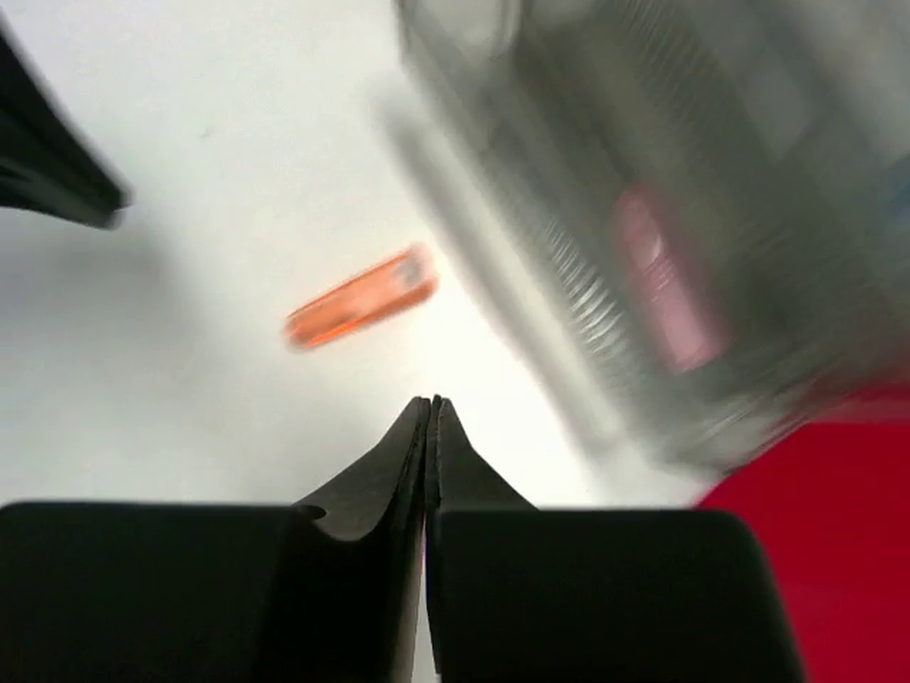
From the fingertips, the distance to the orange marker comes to seventeen centimetres.
